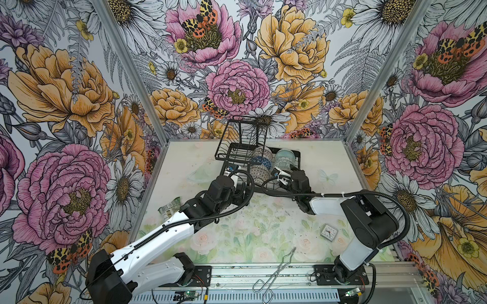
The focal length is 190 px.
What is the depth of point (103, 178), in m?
0.747
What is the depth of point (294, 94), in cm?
103.7
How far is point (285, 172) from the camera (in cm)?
85.5
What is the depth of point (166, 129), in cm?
121.3
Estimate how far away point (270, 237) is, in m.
0.855
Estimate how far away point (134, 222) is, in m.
0.943
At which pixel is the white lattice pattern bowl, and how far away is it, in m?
(264, 152), 1.118 m
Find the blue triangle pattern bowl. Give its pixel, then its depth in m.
(265, 162), 1.071 m
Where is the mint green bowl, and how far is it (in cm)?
(284, 153), 107.0 cm
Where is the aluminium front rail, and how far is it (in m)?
(298, 284), 0.747 m
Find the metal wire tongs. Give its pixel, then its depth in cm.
(260, 286), 73.5 cm
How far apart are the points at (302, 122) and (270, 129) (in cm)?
19.9
